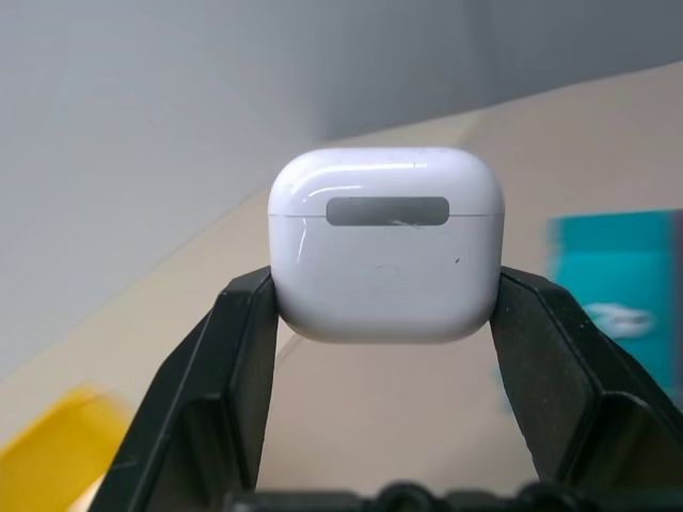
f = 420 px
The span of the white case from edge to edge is 4.7 cm.
